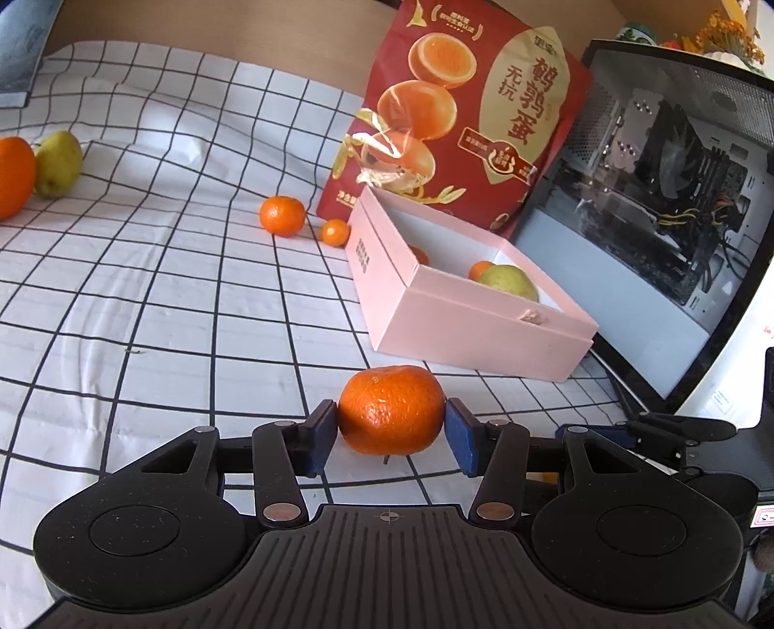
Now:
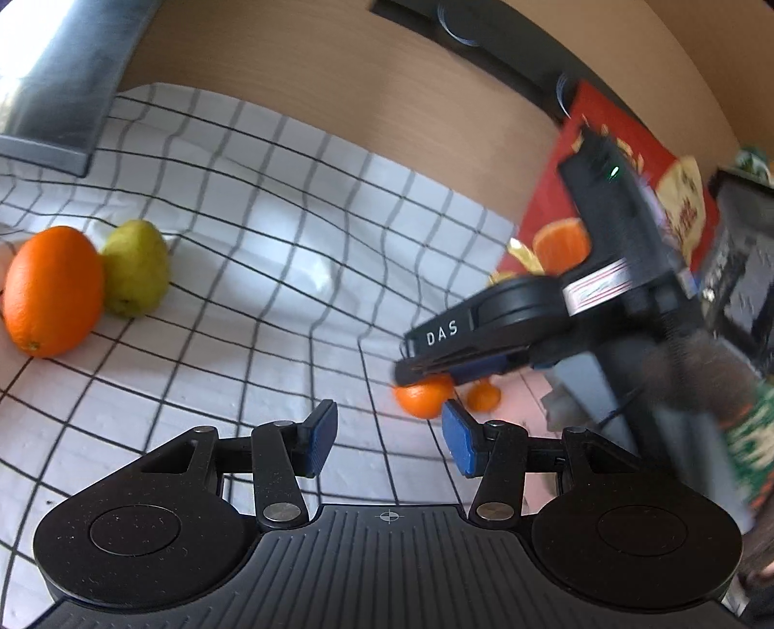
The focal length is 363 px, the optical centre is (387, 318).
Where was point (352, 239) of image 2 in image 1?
[223, 126]
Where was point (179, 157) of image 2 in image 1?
[92, 89]
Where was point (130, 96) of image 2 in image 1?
[58, 57]
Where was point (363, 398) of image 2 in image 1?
[218, 230]
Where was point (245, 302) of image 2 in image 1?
[137, 178]
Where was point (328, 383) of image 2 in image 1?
[192, 224]
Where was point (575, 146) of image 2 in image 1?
[413, 22]
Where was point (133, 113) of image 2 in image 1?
[60, 68]
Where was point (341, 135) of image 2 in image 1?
[214, 52]
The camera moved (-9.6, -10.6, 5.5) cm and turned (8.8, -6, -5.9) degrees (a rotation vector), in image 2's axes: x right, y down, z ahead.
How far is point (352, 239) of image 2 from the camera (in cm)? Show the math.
Match in image 1: (223, 126)
Lens distortion: too large to triangulate
Depth by eye ~ 33.3 cm
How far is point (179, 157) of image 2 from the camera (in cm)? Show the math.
Match in image 1: (92, 89)
Lens distortion: too large to triangulate
Depth by eye ~ 25.4 cm
